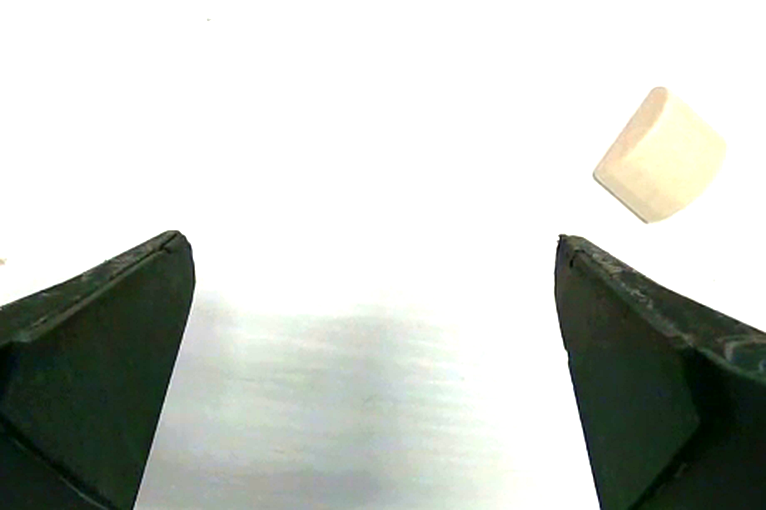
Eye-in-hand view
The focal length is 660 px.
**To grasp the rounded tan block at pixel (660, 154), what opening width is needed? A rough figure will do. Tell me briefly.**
Maybe 4 cm.

